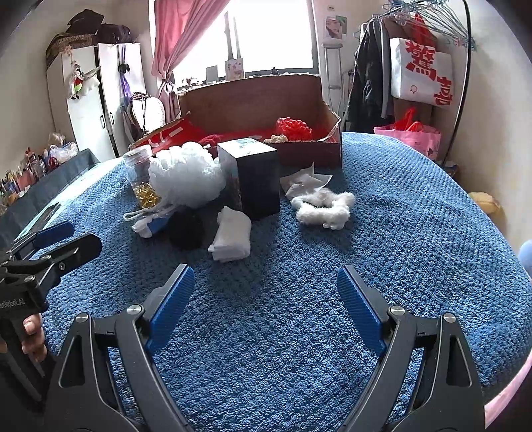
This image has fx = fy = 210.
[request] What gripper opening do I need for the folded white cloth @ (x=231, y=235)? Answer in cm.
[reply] Approx. 2.8 cm.
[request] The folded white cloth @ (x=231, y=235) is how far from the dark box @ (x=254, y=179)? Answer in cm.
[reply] Approx. 5.5 cm.
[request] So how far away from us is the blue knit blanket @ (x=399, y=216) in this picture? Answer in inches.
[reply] Approx. 7.0 in.
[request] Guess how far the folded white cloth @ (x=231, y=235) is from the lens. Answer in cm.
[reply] Approx. 15.6 cm.
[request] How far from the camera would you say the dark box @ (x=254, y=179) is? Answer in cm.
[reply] Approx. 17.9 cm.
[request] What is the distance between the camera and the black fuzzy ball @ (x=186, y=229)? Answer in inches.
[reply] Approx. 6.5 in.
